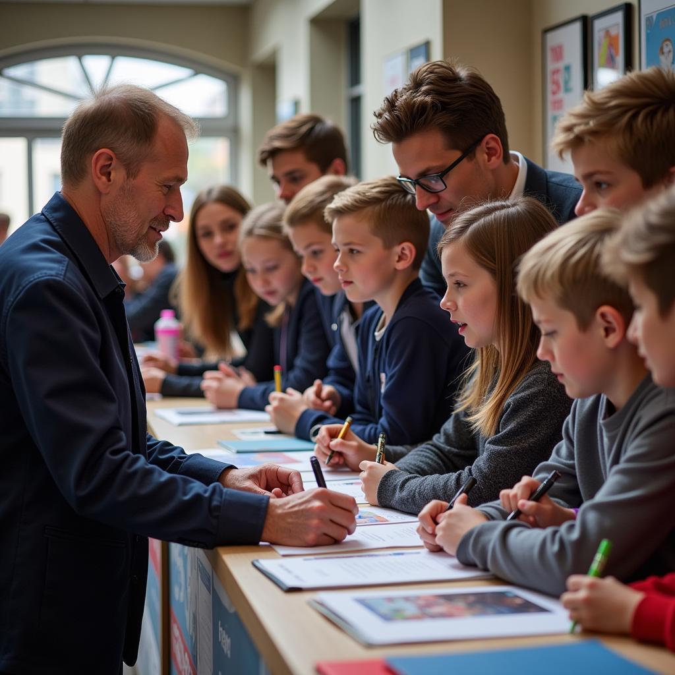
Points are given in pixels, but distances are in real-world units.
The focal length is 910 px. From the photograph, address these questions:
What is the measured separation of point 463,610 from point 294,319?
2088 mm

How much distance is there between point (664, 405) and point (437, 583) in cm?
38

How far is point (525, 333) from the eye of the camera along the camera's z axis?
1615 mm

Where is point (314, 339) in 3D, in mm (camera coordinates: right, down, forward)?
(-75, 5, 3008)

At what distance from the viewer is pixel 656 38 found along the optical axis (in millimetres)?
2818

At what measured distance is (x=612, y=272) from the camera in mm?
1090

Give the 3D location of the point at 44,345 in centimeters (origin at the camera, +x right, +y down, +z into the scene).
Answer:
(-45, 1, 138)

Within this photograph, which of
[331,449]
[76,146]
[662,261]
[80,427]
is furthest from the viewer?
[331,449]

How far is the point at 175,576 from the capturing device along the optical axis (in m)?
2.22

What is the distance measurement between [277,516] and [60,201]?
2.24 ft

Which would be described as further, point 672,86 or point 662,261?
point 672,86

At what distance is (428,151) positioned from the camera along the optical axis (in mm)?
2105

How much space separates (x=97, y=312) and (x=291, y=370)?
1707mm

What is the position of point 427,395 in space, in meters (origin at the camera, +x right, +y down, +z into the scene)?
(0.20, 0.13, 2.03)

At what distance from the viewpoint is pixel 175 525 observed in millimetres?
1404

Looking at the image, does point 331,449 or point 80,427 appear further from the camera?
point 331,449

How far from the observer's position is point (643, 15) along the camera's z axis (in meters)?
2.91

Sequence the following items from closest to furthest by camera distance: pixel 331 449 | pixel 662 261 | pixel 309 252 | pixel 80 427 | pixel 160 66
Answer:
pixel 662 261 < pixel 80 427 < pixel 331 449 < pixel 309 252 < pixel 160 66

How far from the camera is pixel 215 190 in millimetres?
3812

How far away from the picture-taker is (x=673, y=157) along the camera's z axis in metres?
1.46

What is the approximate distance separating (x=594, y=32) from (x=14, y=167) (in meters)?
6.60

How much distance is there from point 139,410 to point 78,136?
1.67 ft

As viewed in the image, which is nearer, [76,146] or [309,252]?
[76,146]
